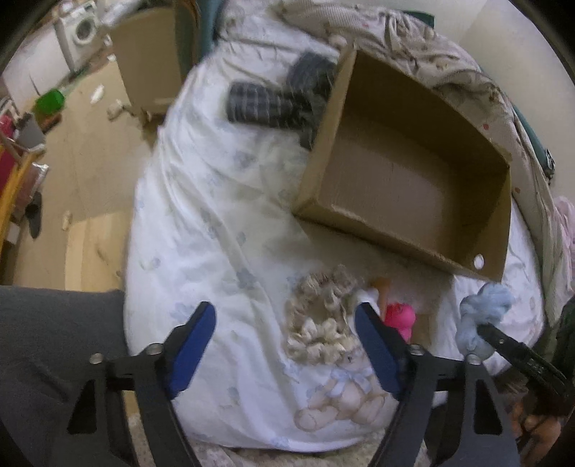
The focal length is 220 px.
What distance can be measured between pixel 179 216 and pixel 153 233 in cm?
3.4

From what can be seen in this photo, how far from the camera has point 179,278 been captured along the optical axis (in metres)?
0.196

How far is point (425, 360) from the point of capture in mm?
60

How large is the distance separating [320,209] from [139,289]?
187 millimetres

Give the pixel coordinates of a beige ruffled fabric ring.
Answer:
(318, 323)

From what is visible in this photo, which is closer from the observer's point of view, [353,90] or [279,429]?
[279,429]

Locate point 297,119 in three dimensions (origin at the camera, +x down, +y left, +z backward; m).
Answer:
(-0.176, -0.017, -0.276)

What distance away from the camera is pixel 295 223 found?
233 millimetres

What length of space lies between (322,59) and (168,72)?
1.868 ft

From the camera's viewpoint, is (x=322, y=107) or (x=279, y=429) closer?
(x=279, y=429)

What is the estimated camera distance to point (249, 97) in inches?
10.37

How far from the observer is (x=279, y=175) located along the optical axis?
0.824 ft

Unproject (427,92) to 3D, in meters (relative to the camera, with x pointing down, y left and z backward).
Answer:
(-0.171, -0.159, -0.166)

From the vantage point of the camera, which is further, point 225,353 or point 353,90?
point 353,90

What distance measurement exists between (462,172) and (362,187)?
0.700 ft

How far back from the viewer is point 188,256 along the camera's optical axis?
0.204 meters

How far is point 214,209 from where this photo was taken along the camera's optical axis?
22.3 centimetres

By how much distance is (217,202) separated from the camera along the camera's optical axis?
22.6 centimetres

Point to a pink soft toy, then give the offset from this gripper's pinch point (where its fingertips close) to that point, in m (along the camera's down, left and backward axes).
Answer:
[399,317], offset (0.039, -0.116, -0.064)
